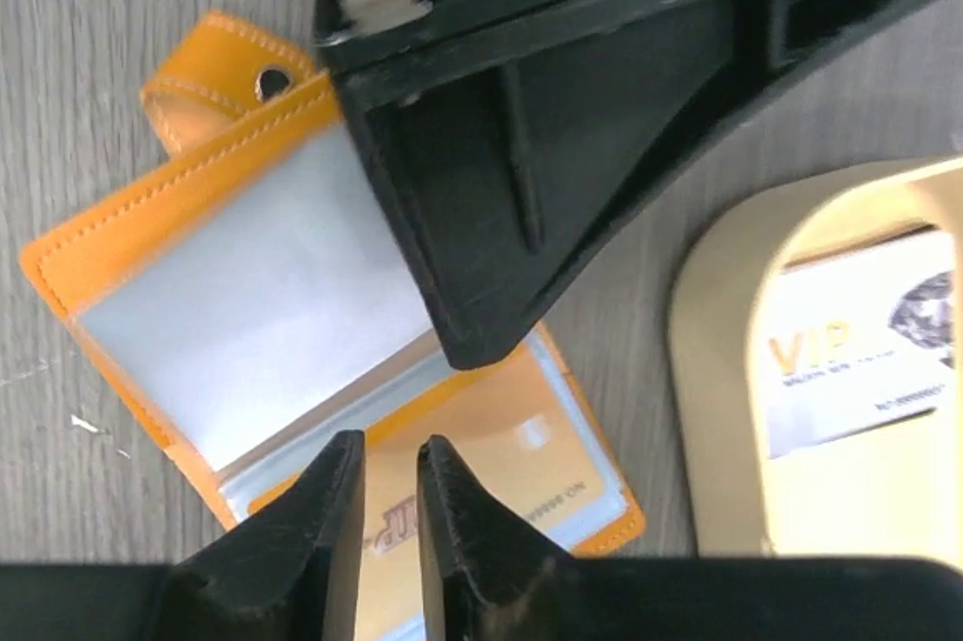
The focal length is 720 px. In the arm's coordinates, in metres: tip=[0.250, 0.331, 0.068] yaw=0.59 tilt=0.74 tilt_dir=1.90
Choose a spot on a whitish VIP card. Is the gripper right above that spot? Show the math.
Whitish VIP card: pixel (853, 353)
Where the gripper would land: (353, 405)
Error right in the picture ≈ 0.147 m
Error up in the picture ≈ 0.009 m
Picture right, in the arm's axes = (cos(yaw), sin(yaw)) = (cos(0.59), sin(0.59)) = (0.831, 0.556)
Picture up, in the arm's axes = (-sin(yaw), cos(yaw)) = (-0.556, 0.831)
Move = error right · picture right + error up · picture up = 0.147 · (0.831, 0.556) + 0.009 · (-0.556, 0.831) = (0.117, 0.089) m
Target = tip + move = (0.250, 0.331) + (0.117, 0.089) = (0.367, 0.420) m
Length of the move = √(0.117² + 0.089²) = 0.147 m
Lined up (within 0.02 m)? 0.147 ≥ 0.02, so no
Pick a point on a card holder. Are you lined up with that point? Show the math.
Card holder: pixel (225, 285)
Where the gripper would land: (353, 405)
Error right in the picture ≈ -0.032 m
Error up in the picture ≈ 0.032 m
Picture right, in the arm's axes = (cos(yaw), sin(yaw)) = (cos(0.59), sin(0.59)) = (0.831, 0.556)
Picture up, in the arm's axes = (-sin(yaw), cos(yaw)) = (-0.556, 0.831)
Move = error right · picture right + error up · picture up = -0.032 · (0.831, 0.556) + 0.032 · (-0.556, 0.831) = (-0.044, 0.009) m
Target = tip + move = (0.250, 0.331) + (-0.044, 0.009) = (0.206, 0.340) m
Length of the move = √((-0.044)² + 0.009²) = 0.045 m
Lined up (within 0.02 m)? 0.045 ≥ 0.02, so no
